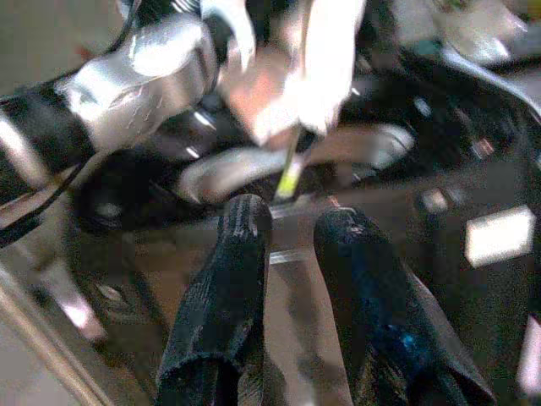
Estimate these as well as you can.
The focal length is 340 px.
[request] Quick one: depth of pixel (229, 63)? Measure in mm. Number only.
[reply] 285
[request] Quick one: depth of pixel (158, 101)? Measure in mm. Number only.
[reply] 258
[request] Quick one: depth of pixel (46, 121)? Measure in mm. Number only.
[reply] 217
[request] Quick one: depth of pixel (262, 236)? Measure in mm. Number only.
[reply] 81
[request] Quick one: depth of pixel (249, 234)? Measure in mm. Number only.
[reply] 78
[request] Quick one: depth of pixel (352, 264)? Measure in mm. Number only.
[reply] 71
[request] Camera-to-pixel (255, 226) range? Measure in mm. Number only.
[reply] 84
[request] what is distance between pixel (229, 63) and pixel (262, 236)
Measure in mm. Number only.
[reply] 240
